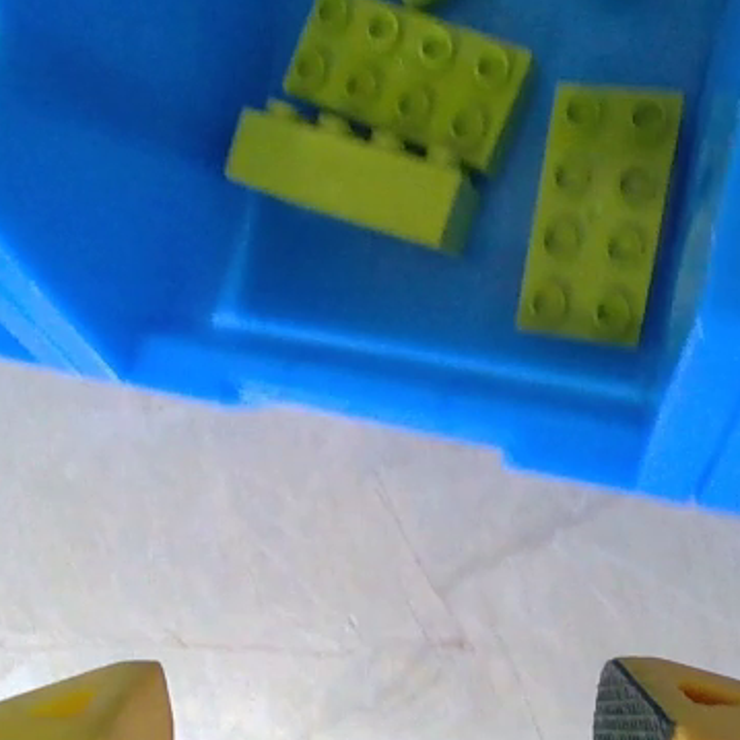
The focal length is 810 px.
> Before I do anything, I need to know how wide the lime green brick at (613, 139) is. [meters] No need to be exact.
0.03
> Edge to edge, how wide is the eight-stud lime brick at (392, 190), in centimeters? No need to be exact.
2
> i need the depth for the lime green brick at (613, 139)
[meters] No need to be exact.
0.20
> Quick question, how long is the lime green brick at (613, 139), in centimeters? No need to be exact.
6
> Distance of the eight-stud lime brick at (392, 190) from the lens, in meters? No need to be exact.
0.21
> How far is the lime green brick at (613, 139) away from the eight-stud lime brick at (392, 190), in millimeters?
57
